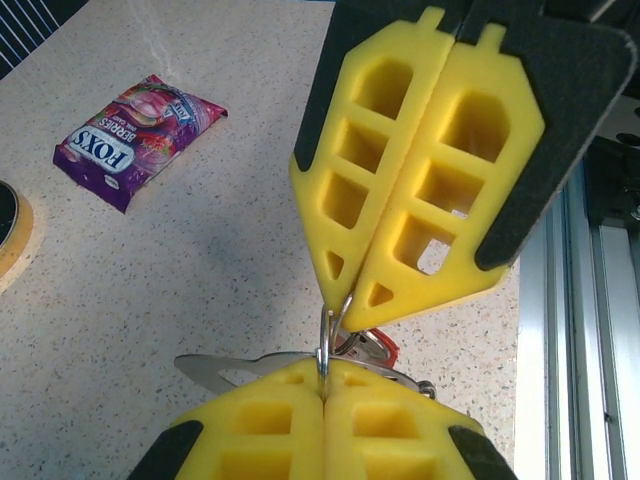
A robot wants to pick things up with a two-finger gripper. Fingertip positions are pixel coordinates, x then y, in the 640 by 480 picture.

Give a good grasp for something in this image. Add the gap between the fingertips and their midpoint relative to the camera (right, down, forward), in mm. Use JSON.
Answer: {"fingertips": [[198, 406], [216, 347]], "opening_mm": 44, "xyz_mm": [-84, 102, 290]}

